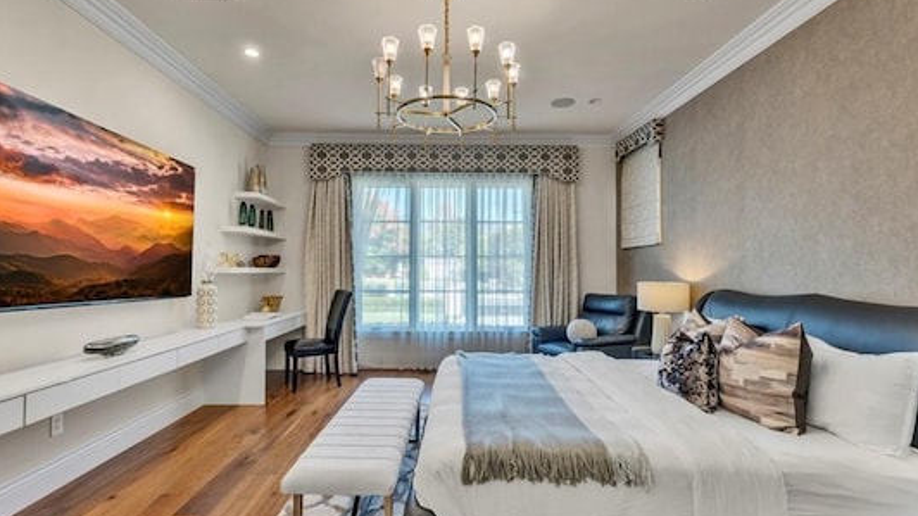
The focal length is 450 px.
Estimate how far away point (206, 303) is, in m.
3.81
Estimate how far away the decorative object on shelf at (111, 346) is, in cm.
259.0
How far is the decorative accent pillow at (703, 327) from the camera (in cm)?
262.3
